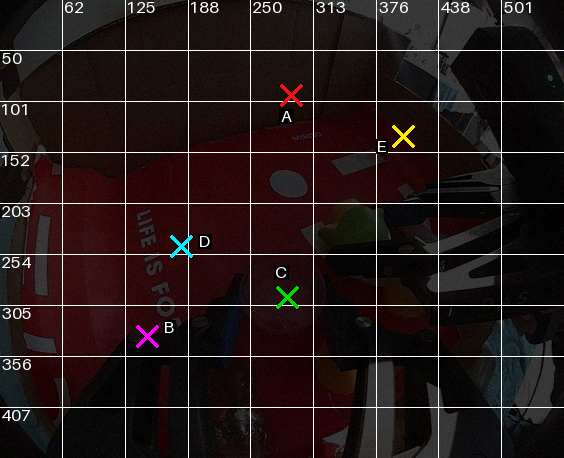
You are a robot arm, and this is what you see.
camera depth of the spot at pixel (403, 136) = 0.21 meters
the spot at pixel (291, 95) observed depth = 0.19 meters
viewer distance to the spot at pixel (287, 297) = 0.11 meters
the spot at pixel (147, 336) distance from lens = 0.06 meters
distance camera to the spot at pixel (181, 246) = 0.14 meters
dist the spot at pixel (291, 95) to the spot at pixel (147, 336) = 0.22 meters
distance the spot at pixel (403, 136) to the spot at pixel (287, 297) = 0.22 meters
